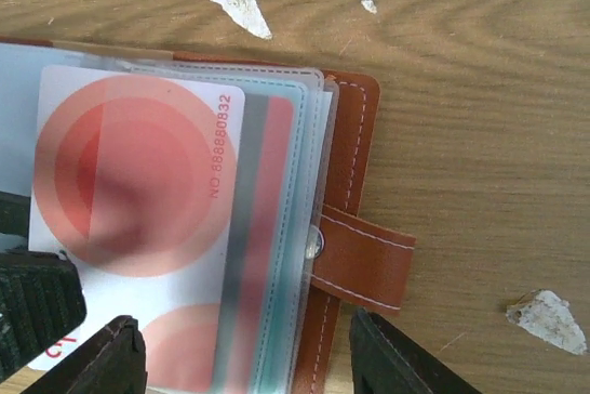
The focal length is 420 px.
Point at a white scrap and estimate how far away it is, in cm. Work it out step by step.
Position in the image: (542, 314)
Endpoints: (542, 338), (562, 299)
Apparent span = sqrt((562 - 542)^2 + (338 - 299)^2) = 44 px
Real span ≈ 1.1 cm
Distance = focal length * real span / apparent span = 420 * 1.1 / 44 = 10.5 cm
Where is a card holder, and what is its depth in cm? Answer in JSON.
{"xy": [363, 262], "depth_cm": 11.0}
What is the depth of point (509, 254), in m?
0.110
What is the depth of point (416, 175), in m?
0.114
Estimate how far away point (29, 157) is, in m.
0.137
